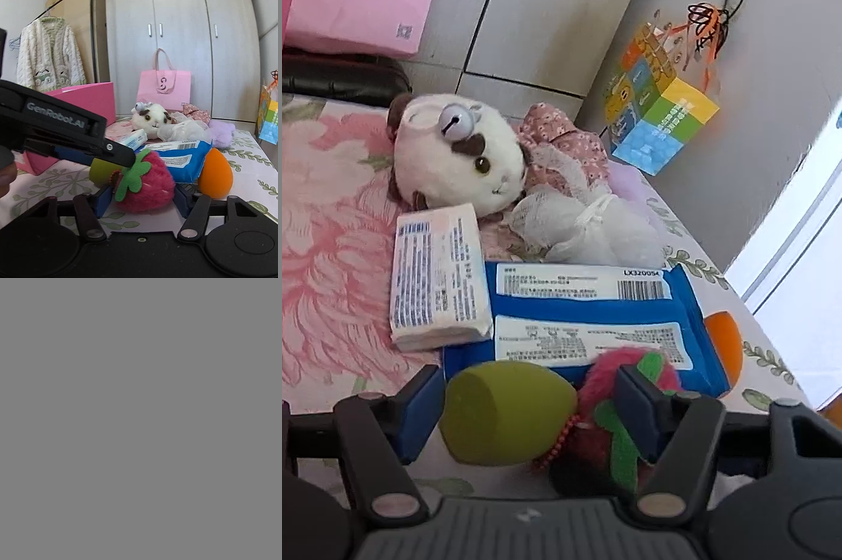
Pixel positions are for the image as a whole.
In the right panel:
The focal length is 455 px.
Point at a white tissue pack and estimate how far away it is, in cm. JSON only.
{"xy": [439, 277], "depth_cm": 19.3}
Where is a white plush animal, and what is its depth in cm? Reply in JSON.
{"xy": [454, 162], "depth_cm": 23.3}
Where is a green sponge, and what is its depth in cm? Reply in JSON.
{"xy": [509, 414], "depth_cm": 14.6}
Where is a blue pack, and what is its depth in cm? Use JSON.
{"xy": [594, 319], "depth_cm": 21.3}
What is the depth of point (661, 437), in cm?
10.0
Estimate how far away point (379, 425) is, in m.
0.089
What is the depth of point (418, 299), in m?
0.185
